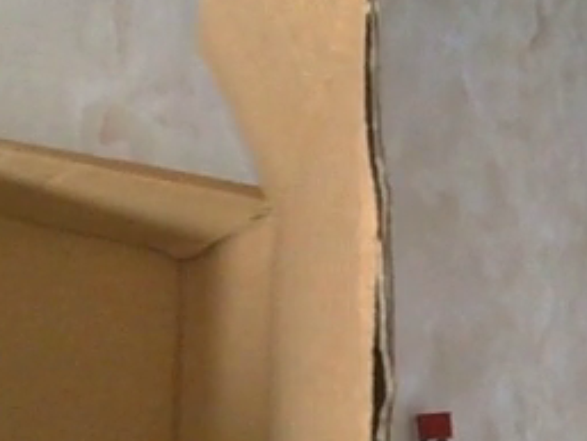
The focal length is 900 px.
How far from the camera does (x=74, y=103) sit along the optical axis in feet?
0.940

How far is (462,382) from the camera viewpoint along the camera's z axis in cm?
36.8

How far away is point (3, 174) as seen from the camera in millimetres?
219

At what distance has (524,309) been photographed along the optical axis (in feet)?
1.293

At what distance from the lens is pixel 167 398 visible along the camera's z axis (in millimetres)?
267

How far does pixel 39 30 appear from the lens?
0.283 m

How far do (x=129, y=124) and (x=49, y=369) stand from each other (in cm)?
8.6

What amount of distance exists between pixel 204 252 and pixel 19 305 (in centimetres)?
5.4

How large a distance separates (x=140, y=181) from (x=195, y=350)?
0.063 metres

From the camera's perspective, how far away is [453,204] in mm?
376

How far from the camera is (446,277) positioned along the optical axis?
36.9 centimetres

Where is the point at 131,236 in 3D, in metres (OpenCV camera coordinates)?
(-0.046, 0.005, 0.262)

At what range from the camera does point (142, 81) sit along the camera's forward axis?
0.986ft

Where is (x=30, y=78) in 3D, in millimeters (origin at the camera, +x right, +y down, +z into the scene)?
(-78, -41, 279)

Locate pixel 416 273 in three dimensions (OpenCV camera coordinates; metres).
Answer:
(0.050, 0.022, 0.359)
